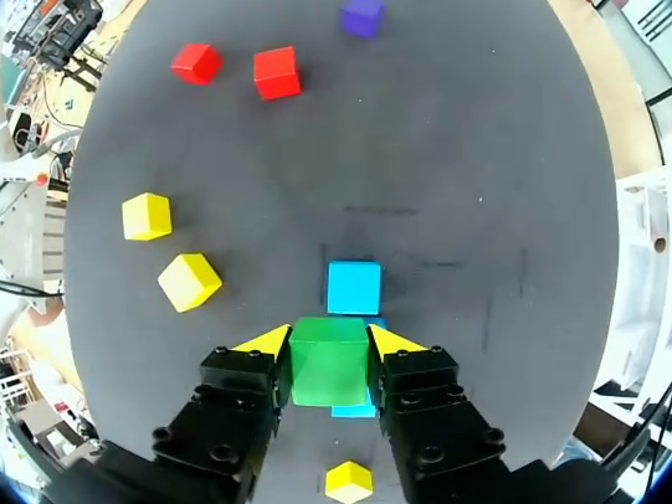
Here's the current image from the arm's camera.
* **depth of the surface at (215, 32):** 18.1 cm
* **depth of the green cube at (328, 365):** 9.1 cm
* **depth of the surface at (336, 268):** 15.2 cm
